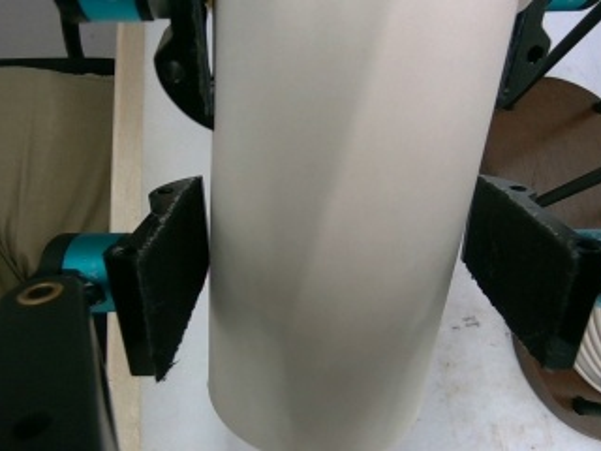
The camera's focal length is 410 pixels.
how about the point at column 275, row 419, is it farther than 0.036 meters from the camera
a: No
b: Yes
b
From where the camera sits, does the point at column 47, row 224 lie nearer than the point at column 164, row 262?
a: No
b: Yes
a
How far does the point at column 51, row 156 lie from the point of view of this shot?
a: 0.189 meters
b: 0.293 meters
b
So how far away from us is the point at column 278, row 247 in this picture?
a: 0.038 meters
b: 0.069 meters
b
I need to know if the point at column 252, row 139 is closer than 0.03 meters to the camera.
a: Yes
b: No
b
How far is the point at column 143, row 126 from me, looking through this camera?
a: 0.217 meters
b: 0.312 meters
a
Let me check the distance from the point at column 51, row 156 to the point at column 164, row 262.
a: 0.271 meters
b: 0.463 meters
a
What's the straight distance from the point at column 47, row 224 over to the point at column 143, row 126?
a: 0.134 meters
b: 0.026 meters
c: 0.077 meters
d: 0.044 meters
a
